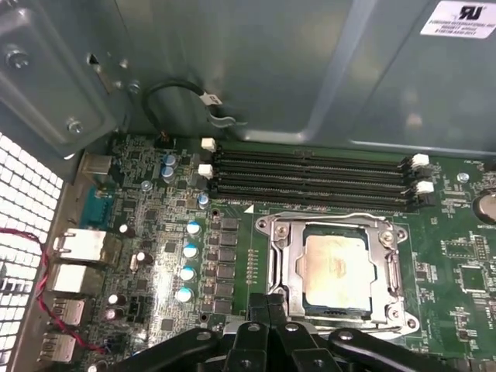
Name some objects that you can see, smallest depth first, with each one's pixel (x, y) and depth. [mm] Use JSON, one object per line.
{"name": "blue capacitor", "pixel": [184, 294], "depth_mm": 181}
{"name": "blue capacitor", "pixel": [187, 273], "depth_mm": 186}
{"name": "blue capacitor", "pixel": [190, 250], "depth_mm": 190}
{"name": "blue capacitor", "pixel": [193, 229], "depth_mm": 195}
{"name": "black cable", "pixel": [153, 118], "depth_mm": 198}
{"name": "green motherboard", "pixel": [448, 257], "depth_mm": 202}
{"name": "blue capacitor", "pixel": [203, 199], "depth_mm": 203}
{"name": "blue capacitor", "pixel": [167, 174], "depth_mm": 209}
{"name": "black RAM slot", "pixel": [357, 202], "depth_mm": 212}
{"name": "blue capacitor", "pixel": [170, 160], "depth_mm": 213}
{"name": "black RAM slot", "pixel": [251, 180], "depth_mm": 215}
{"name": "black RAM slot", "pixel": [260, 169], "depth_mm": 218}
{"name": "black RAM slot", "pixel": [303, 158], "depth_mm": 223}

